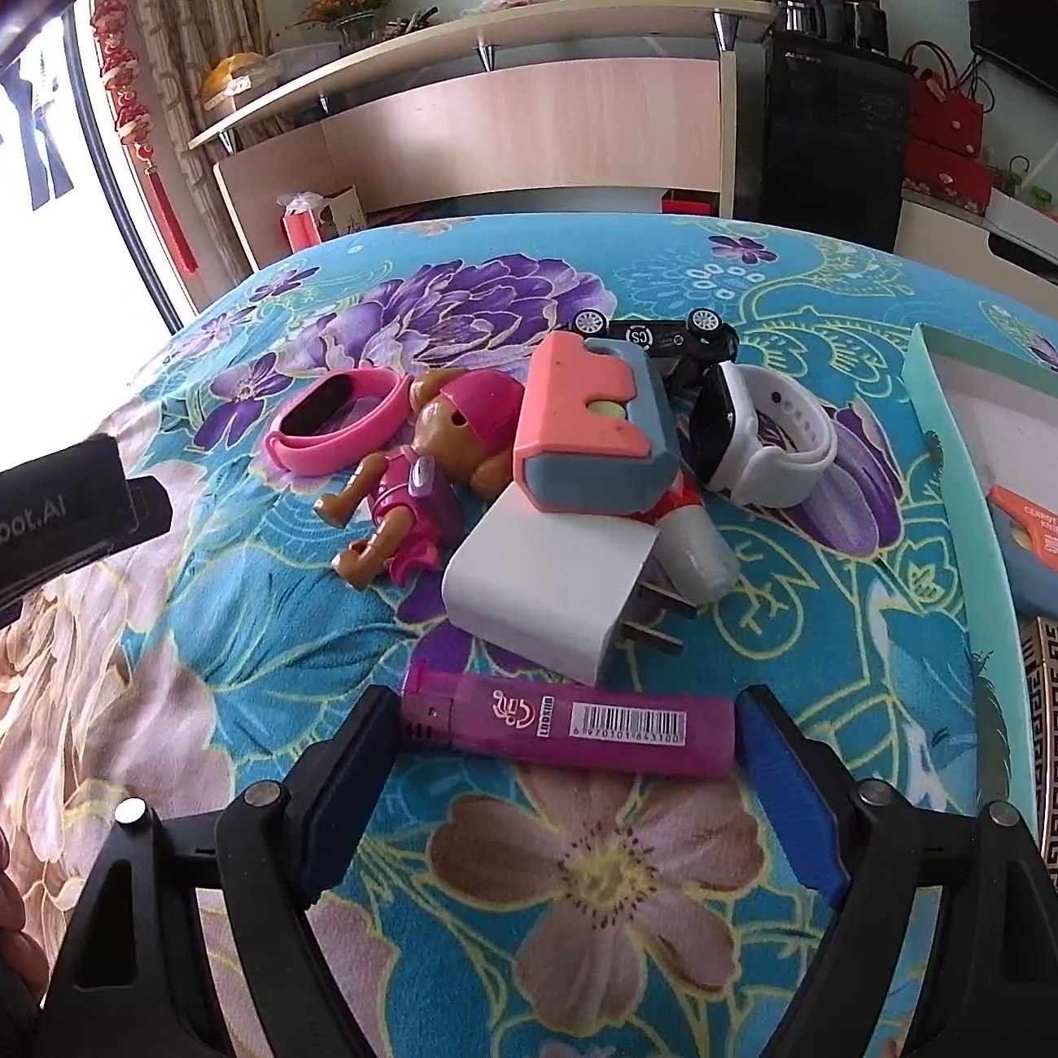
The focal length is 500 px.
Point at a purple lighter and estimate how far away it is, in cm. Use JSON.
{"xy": [567, 725], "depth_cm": 10.7}
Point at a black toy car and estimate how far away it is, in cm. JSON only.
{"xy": [661, 330], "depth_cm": 16.7}
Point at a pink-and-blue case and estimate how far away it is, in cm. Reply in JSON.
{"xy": [592, 424], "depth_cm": 11.7}
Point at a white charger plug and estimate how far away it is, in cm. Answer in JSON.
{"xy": [547, 587], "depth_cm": 11.2}
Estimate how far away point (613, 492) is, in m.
0.12
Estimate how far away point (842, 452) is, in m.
0.16
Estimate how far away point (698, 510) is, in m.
0.13
